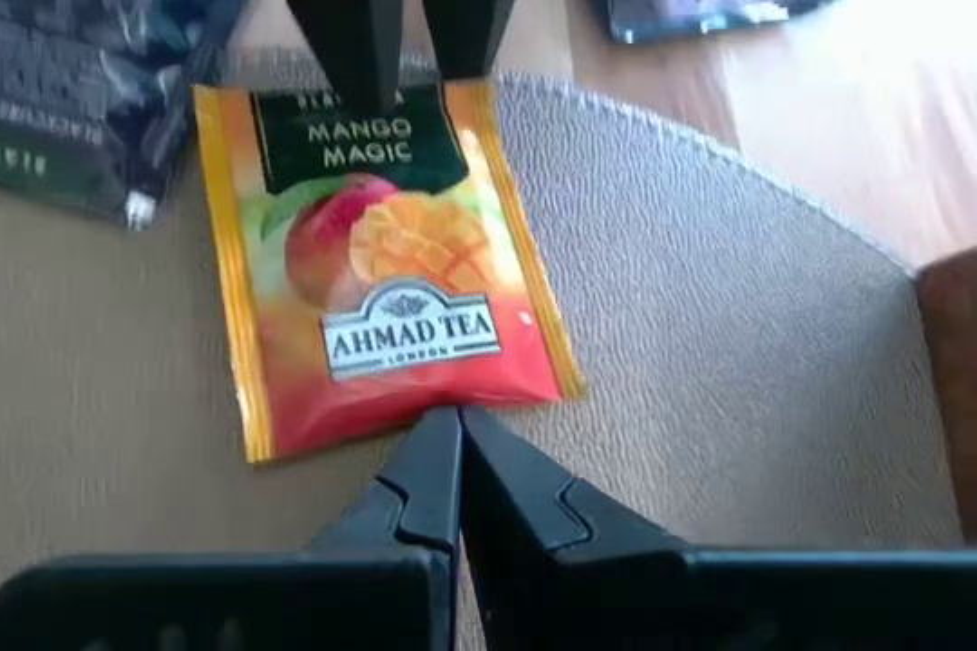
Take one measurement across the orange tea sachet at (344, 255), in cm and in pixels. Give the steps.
True span ≈ 5.9 cm
Edges: (222, 275), (527, 226)
Apparent span = √((527 - 222)² + (275 - 226)²) = 309 px
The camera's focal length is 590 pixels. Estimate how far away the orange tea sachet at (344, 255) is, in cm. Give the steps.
Depth = focal length · true span / apparent span = 590 · 5.9 / 309 = 11.3 cm
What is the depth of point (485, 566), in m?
0.083
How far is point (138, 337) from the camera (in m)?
0.101
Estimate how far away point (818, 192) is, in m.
0.136
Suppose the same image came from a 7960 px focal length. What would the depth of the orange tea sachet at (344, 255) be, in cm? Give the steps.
Depth = focal length · true span / apparent span = 7960 · 5.9 / 309 = 152.0 cm
